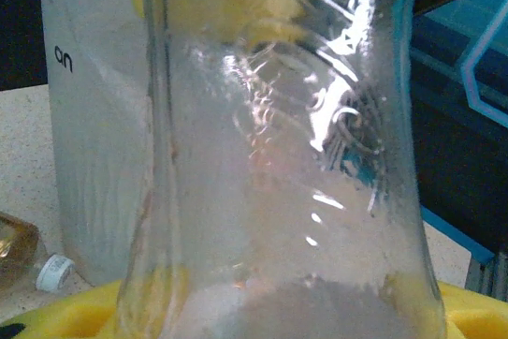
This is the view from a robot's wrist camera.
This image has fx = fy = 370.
From the lens, the white cap is about twelve inches away.
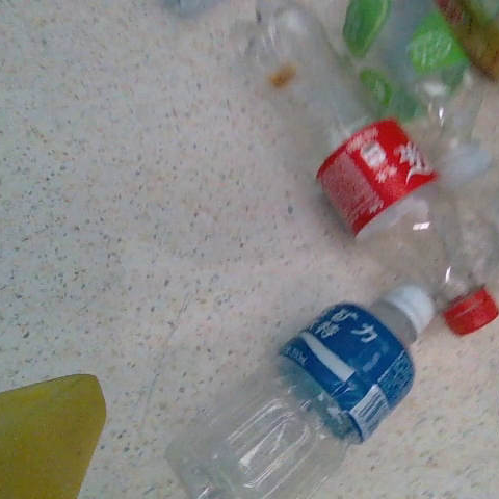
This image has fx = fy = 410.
From the lens, the blue label near (348, 350) is about eight inches away.
